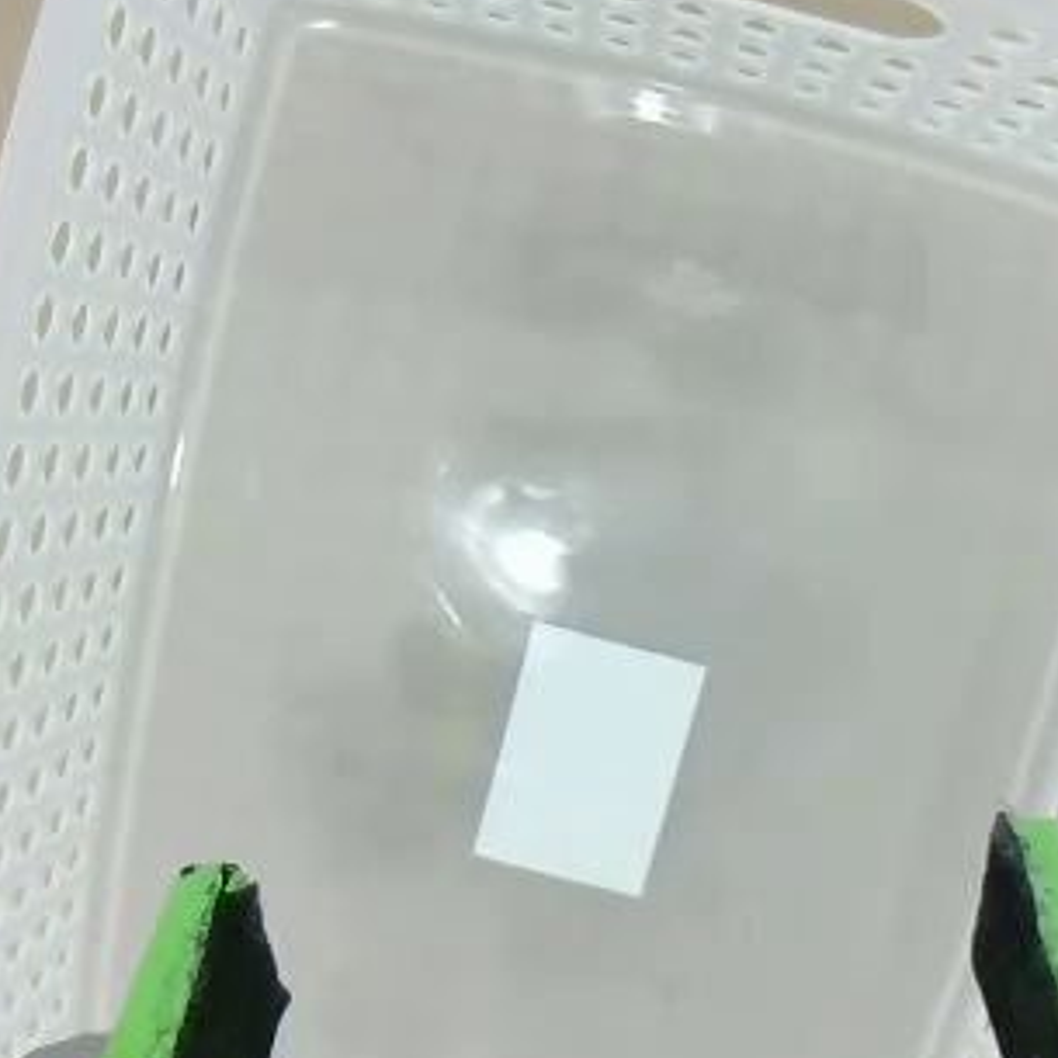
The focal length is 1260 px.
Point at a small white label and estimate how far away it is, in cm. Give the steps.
Location: (605, 709)
Opposite edges: (560, 874), (620, 646)
Size in pixels = sqrt((620 - 560)^2 + (874 - 646)^2) = 236 px
Actual size ≈ 5.0 cm
Depth = focal length * actual size / size in pixels = 1260 * 5.0 / 236 = 26.7 cm
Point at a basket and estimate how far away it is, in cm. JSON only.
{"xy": [657, 383], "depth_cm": 24.4}
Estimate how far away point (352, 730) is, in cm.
25.4
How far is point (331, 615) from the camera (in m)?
0.25
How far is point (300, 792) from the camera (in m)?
0.26
